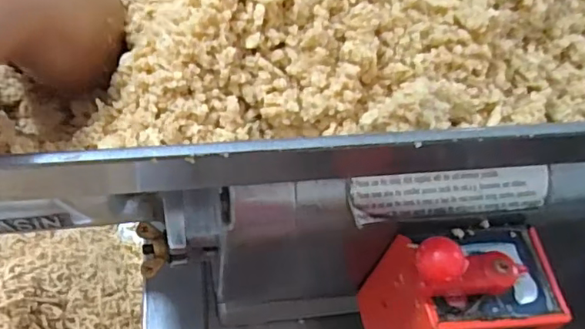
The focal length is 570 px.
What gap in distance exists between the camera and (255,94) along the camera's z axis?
236 mm

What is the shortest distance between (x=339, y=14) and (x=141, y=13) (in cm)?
9.0

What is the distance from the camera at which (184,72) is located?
0.732 feet

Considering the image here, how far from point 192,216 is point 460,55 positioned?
0.186 m

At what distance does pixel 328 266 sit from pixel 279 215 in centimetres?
25.5

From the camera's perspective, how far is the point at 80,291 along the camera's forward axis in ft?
2.232

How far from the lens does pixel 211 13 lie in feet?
0.728

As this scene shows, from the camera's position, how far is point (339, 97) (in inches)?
9.30

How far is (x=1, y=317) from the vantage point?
0.574 metres

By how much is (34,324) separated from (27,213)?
31.4 cm

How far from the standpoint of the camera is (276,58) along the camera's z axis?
0.241 metres

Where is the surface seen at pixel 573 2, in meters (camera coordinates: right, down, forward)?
(0.133, -0.079, 0.292)

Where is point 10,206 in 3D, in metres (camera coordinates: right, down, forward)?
(-0.181, 0.027, 0.342)

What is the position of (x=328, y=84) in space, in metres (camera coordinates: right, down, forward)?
(0.014, -0.033, 0.237)

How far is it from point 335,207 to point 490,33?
0.395 ft

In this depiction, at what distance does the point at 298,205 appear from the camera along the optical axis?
315 mm

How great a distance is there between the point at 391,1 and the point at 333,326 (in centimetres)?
30.5

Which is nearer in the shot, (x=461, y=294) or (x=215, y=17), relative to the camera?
(x=215, y=17)

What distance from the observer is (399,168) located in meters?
0.349

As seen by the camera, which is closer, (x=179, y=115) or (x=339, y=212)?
(x=179, y=115)

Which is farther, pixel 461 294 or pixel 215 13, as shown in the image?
pixel 461 294
